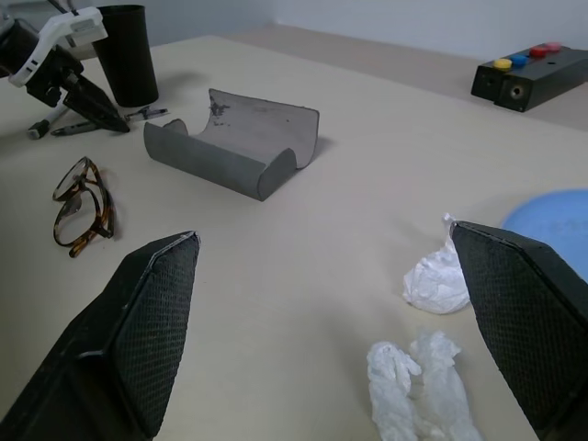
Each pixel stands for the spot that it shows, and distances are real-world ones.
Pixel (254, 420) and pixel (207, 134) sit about 12.6 inches from each other.
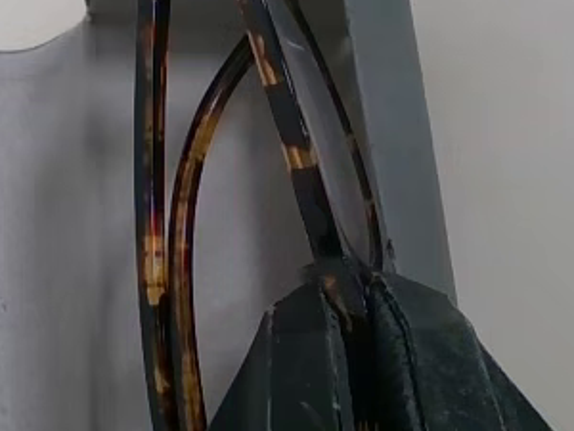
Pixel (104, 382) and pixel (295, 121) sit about 2.1 inches from each other.
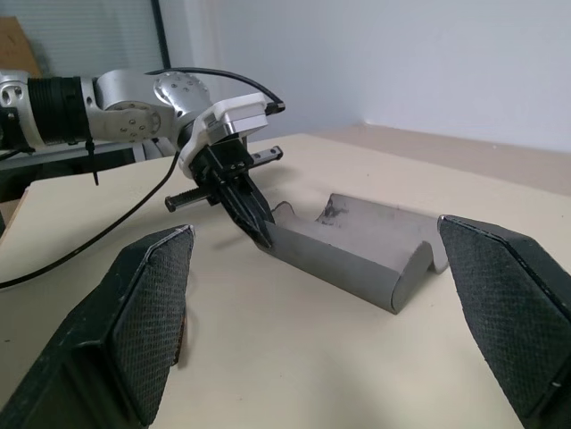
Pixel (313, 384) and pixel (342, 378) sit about 0.6 inches from each other.
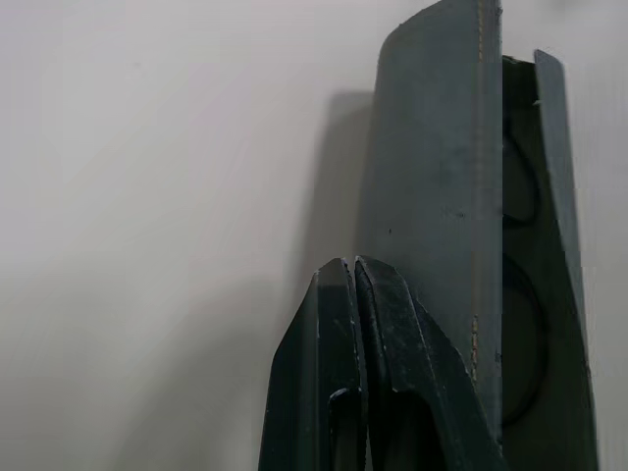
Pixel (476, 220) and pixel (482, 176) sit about 0.4 inches from each other.
